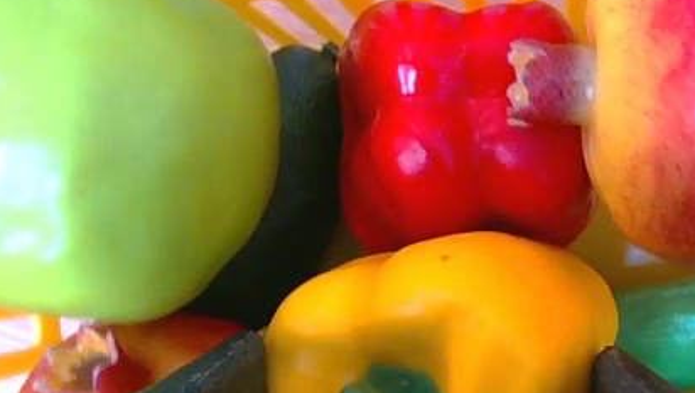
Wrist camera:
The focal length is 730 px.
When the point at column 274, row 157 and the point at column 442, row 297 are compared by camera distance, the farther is the point at column 274, row 157.
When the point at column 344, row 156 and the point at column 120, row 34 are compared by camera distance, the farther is the point at column 344, row 156.
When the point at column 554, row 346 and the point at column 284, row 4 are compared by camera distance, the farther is the point at column 284, row 4.
